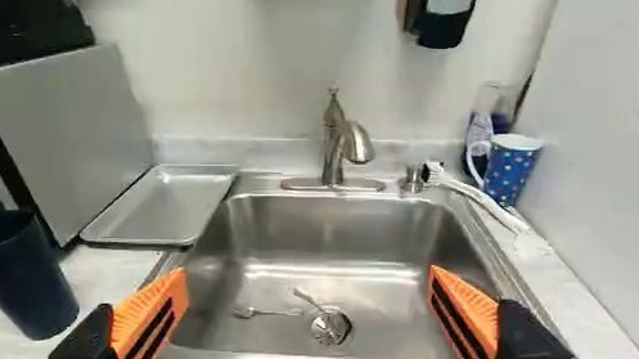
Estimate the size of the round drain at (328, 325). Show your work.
Physical size ≈ 8.1 cm
Edge pixels: (317, 313), (343, 340)
Size in the image = √((343 − 317)² + (340 − 313)²) = 37 px
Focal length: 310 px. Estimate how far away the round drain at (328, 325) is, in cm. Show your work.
Distance from the camera = focal length × physical size ÷ size in the image = 310 × 8.1 ÷ 37 = 67.9 cm
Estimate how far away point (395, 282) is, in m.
0.763
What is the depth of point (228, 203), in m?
0.724
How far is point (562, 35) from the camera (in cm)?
55.7
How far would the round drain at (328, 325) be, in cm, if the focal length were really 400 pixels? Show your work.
Distance from the camera = focal length × physical size ÷ size in the image = 400 × 8.1 ÷ 37 = 87.6 cm
